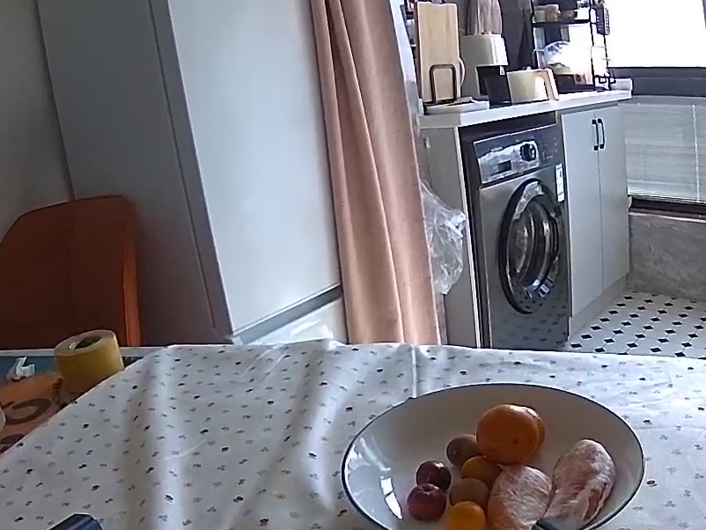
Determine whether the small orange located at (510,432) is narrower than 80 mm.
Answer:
yes
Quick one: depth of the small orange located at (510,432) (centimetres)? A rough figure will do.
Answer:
43 cm
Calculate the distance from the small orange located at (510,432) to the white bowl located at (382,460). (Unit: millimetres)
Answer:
97 mm
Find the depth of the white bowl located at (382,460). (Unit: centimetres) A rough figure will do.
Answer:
47 cm
